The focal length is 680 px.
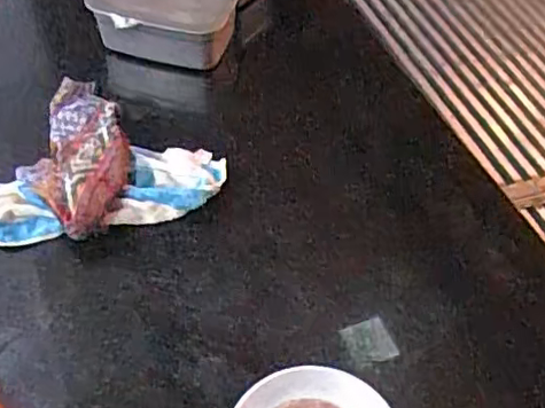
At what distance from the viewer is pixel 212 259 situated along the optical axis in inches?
32.60

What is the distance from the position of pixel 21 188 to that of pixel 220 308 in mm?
286

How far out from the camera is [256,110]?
3.418 feet

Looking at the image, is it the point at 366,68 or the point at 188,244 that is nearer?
the point at 188,244

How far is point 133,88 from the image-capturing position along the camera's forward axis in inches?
42.40

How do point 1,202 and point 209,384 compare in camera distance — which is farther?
point 1,202

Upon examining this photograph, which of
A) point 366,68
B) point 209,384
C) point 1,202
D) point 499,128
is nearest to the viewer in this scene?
point 209,384

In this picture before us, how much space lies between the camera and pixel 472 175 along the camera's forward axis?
105.7 centimetres

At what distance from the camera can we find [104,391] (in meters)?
0.728

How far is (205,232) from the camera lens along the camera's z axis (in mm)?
835

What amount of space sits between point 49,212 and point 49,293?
0.100 meters

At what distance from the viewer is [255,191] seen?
0.851 metres

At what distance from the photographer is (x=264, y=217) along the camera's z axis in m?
0.841

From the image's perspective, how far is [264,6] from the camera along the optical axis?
1119 millimetres

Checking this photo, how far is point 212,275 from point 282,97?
0.347m

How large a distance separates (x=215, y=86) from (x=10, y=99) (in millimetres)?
341

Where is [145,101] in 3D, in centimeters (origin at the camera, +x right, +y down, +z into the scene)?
(-20.2, -16.3, 108.5)

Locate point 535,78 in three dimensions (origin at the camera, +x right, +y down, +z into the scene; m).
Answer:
(0.906, -0.433, 2.343)

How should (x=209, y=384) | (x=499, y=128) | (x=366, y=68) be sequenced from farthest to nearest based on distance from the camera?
(x=499, y=128), (x=366, y=68), (x=209, y=384)

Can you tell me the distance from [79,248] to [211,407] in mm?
252

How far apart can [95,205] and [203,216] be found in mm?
133

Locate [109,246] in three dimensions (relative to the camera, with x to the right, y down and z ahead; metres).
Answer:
(-0.197, 0.052, 0.820)

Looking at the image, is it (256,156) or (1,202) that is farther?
(256,156)
